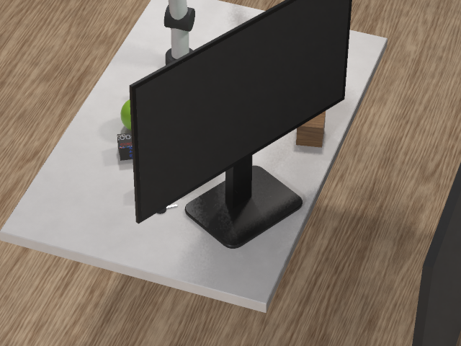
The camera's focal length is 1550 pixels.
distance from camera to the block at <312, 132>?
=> 11.4 feet.
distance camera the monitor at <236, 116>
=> 10.4 feet.
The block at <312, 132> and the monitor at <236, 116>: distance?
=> 1.2 feet.
